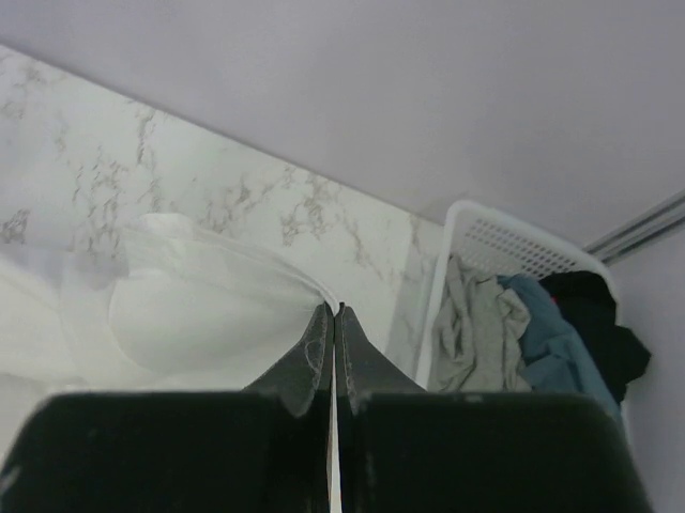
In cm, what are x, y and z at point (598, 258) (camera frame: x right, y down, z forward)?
(37.3, 0.1, 60.0)

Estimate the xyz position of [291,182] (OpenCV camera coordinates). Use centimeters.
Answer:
(-7.3, -11.2, 62.4)

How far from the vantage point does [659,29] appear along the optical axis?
1.198 ft

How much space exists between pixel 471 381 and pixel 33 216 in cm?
54.8

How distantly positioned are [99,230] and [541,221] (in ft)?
1.949

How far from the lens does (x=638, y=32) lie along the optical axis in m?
0.371

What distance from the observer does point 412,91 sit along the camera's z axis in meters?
0.484

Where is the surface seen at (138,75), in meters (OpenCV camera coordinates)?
(-0.281, -0.254, 0.578)

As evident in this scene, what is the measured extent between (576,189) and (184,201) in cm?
51.4

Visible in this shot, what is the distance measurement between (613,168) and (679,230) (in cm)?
11.4

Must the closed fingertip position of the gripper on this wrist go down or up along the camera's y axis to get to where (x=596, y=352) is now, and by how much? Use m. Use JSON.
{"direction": "down", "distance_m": 0.087}

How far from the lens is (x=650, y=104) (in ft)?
1.376

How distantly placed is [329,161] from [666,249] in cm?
45.3

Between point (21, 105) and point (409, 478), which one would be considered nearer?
point (409, 478)

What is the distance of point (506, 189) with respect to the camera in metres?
0.569

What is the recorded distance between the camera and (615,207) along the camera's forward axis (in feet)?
1.776

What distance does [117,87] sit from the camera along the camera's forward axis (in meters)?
0.607

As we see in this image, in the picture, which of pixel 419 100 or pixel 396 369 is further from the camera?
pixel 419 100

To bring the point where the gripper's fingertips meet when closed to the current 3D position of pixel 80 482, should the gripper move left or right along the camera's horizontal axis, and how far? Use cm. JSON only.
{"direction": "left", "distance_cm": 1.7}

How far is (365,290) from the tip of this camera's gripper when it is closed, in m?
0.432

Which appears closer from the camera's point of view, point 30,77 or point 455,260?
point 455,260

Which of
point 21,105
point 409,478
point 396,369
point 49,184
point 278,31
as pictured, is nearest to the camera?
point 409,478

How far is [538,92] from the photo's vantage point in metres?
0.442

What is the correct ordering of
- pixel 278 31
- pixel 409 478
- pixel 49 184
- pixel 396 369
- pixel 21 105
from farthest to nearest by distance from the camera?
pixel 21 105
pixel 49 184
pixel 278 31
pixel 396 369
pixel 409 478

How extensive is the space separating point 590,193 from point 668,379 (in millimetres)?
234

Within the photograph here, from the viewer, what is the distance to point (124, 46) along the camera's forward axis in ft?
1.777

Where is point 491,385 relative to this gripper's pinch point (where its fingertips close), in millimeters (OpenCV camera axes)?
(172, 123, 318)
